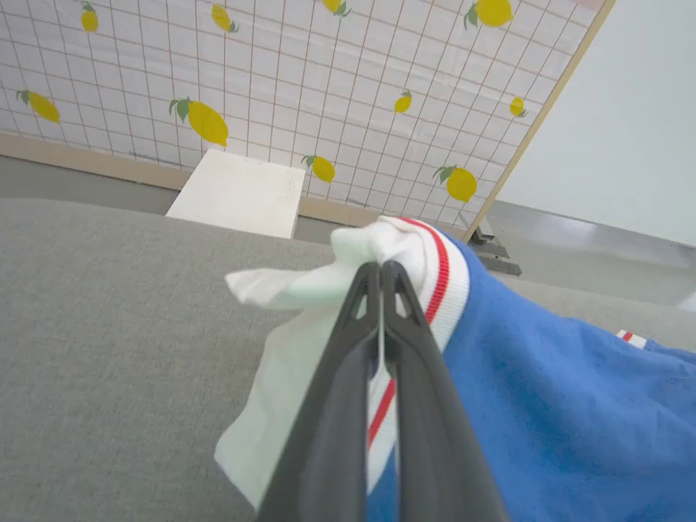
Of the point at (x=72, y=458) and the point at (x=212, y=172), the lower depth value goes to the point at (x=72, y=458).
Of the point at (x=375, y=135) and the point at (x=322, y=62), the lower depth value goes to the point at (x=322, y=62).
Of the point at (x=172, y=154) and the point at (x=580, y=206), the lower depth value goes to the point at (x=172, y=154).
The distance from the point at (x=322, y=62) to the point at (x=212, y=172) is 32.4 cm.
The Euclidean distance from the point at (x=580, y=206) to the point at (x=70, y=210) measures 131.0 cm.
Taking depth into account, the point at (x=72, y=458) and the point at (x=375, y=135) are 72.0 cm apart.
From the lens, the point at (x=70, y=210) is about 34.7 cm away.
